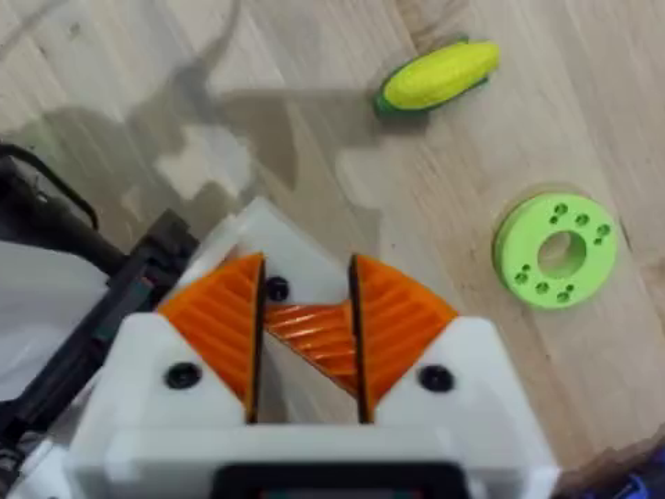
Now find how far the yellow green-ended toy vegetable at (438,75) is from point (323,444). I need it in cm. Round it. It comes to 29 cm.
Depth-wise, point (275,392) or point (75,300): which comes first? Point (75,300) is nearer the lens.
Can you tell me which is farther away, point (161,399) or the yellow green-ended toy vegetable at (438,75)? My answer is the yellow green-ended toy vegetable at (438,75).
